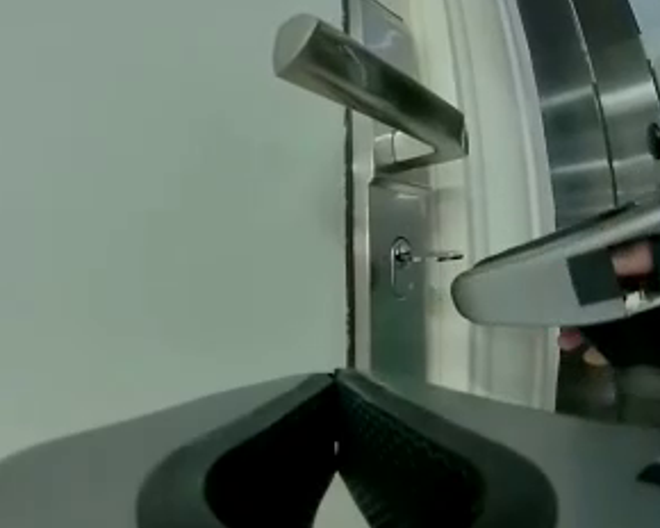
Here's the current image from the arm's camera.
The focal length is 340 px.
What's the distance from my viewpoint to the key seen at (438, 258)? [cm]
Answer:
Estimated at 24 cm.
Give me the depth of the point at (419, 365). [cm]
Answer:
It's 23 cm away.
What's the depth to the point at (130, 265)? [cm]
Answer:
About 12 cm from the camera.
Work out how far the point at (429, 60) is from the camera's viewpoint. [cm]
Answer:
The depth is 25 cm.
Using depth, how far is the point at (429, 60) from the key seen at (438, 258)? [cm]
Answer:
Looks like 16 cm.
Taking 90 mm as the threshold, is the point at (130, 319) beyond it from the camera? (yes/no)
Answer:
Yes.
